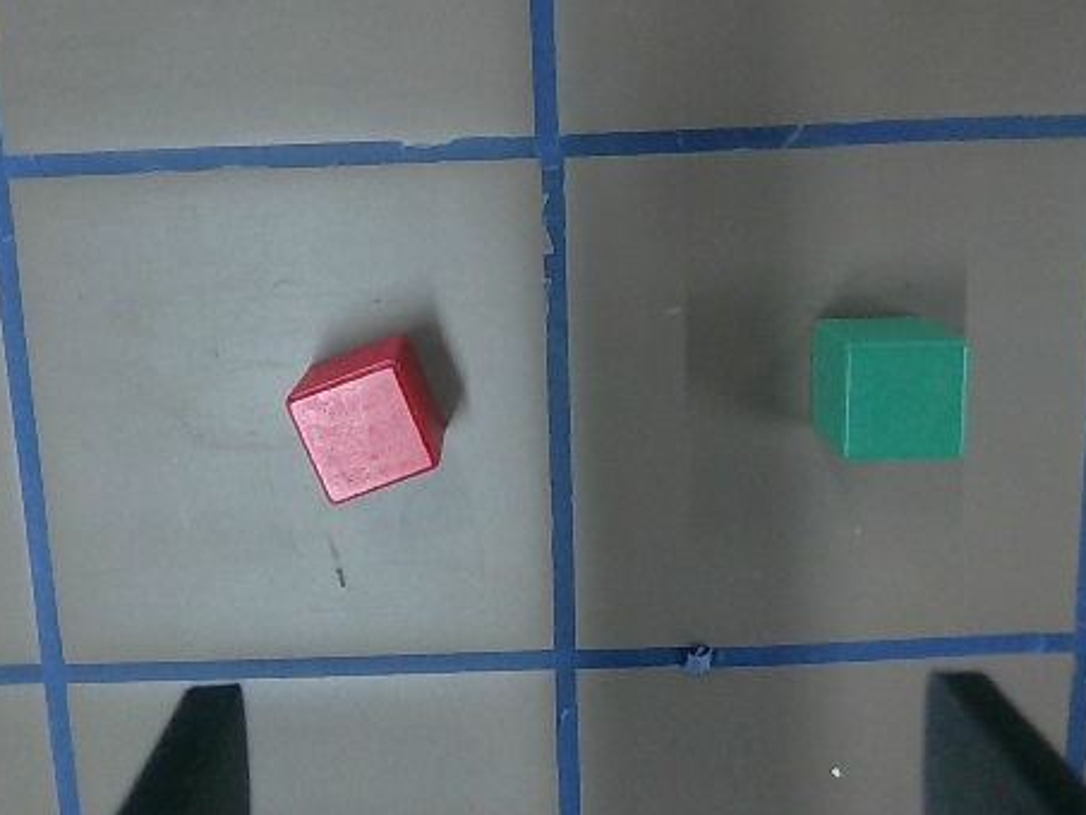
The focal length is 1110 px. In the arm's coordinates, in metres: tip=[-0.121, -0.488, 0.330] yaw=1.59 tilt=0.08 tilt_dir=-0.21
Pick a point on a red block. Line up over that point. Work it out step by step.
Red block: at (370, 425)
Where the gripper would land: (533, 293)
Error right in the picture ≈ -0.067 m
Error up in the picture ≈ -0.045 m
Picture right, in the arm's axes = (cos(yaw), sin(yaw)) = (cos(1.59), sin(1.59)) = (-0.019, 1.000)
Picture up, in the arm's axes = (-sin(yaw), cos(yaw)) = (-1.000, -0.019)
Move = error right × picture right + error up × picture up = -0.067 × (-0.019, 1.000) + (-0.045) × (-1.000, -0.019) = (0.046, -0.066) m
Target = tip + move = (-0.121, -0.488) + (0.046, -0.066) = (-0.075, -0.554) m
Length of the move = √(0.046² + (-0.066)²) = 0.080 m
Lined up already (within 0.02 m)? 0.080 ≥ 0.02, so no
